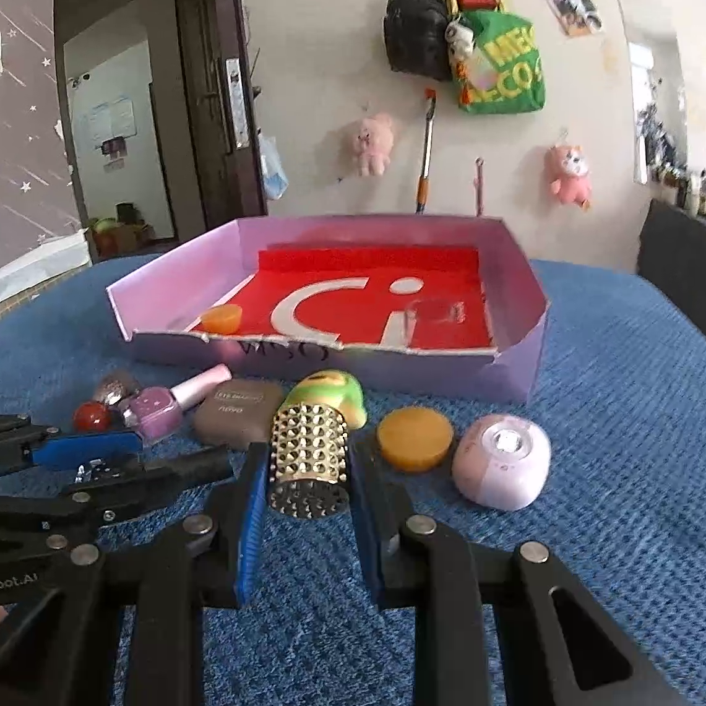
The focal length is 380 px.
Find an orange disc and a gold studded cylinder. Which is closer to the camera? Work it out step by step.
Orange disc: pixel (221, 320), depth ≈ 32.0 cm
Gold studded cylinder: pixel (307, 473), depth ≈ 10.6 cm
Depths: 10.6 < 32.0
Closer to the camera: gold studded cylinder
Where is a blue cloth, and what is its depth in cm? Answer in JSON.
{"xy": [310, 652], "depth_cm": 10.9}
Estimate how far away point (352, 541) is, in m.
0.151
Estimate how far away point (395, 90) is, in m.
1.123
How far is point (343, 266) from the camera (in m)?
0.420
